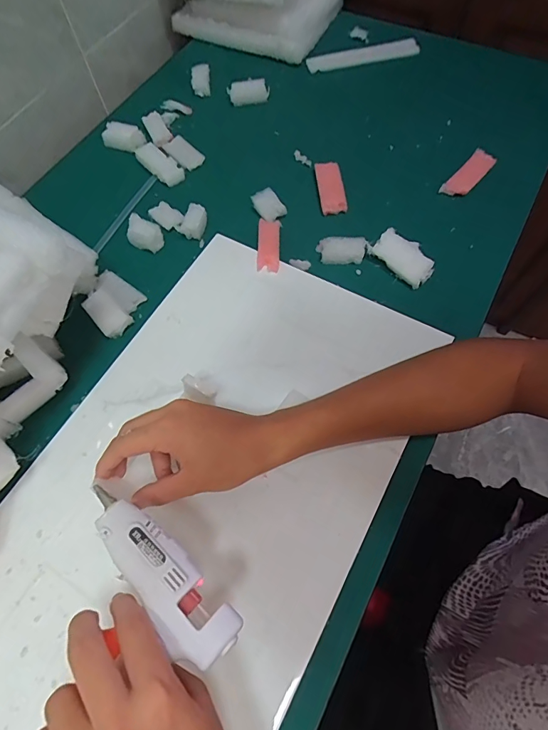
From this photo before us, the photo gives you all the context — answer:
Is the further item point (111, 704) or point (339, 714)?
point (339, 714)

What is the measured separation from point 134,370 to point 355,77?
55.5cm

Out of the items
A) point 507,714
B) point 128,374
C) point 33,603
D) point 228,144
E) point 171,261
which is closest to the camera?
point 507,714

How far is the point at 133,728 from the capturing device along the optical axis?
0.194 metres

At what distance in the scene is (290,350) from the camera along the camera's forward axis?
0.433 m

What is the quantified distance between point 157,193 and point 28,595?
458mm

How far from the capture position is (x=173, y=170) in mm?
527

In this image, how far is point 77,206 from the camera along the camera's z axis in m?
0.597

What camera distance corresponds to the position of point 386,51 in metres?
0.621

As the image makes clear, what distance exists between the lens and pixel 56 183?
0.593 m

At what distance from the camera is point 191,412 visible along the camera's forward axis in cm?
31.6

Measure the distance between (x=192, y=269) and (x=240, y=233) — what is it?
0.076 metres

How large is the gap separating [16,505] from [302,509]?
259mm

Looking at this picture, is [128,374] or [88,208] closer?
[128,374]

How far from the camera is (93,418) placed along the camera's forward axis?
0.401 metres

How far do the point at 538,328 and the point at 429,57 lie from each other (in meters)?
0.758

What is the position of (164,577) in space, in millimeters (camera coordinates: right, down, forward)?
(-70, 135, 259)

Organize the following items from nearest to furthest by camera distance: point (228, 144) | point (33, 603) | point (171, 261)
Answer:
point (33, 603)
point (171, 261)
point (228, 144)

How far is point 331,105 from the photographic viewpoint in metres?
0.585

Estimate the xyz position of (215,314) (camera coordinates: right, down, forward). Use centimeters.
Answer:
(-6.5, -5.7, 45.3)

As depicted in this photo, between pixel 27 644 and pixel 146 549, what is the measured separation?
16.3cm

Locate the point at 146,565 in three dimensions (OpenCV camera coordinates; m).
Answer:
(-0.083, 0.130, 0.263)

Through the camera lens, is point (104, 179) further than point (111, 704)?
Yes
